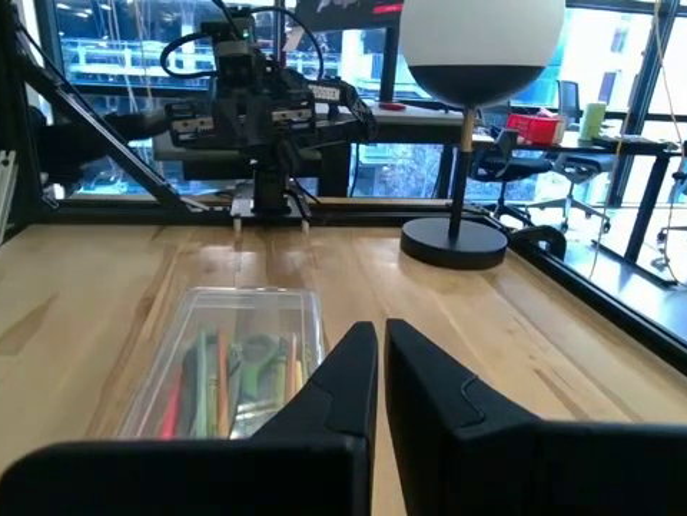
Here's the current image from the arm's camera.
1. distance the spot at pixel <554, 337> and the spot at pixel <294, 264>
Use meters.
About 0.312 m
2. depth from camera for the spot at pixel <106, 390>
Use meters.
About 0.346 m
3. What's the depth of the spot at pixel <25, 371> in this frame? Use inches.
About 14.1 in
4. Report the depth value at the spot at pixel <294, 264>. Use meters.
About 0.597 m
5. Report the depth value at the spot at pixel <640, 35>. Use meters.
About 3.762 m
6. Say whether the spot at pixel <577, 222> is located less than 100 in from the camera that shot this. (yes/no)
No
